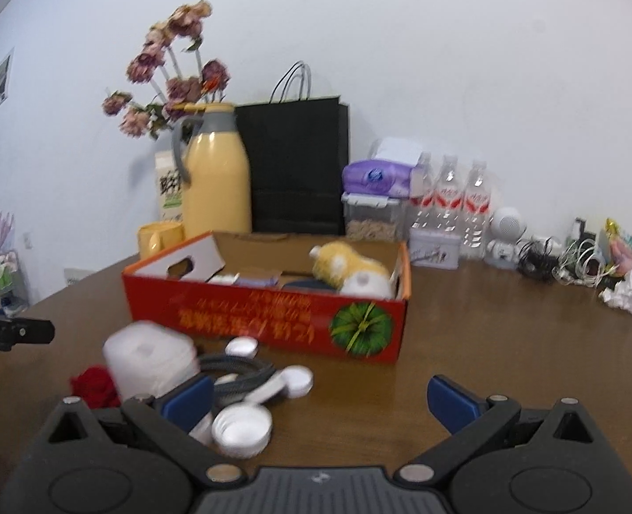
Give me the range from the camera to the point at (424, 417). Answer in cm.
I'd say 22.6 centimeters.
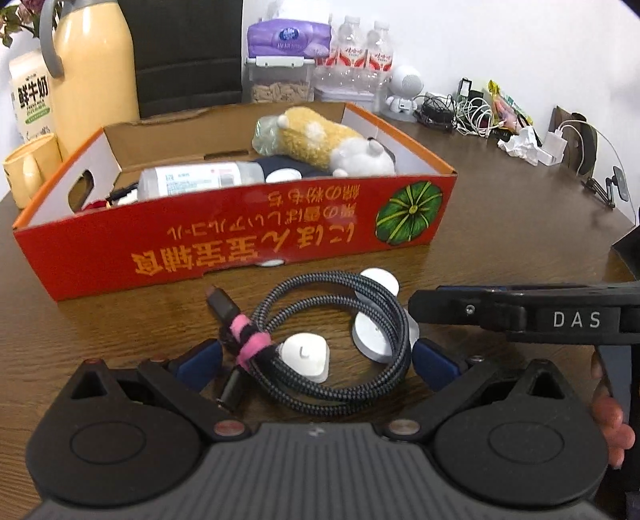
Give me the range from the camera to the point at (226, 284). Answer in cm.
I'd say 19.7 centimeters.
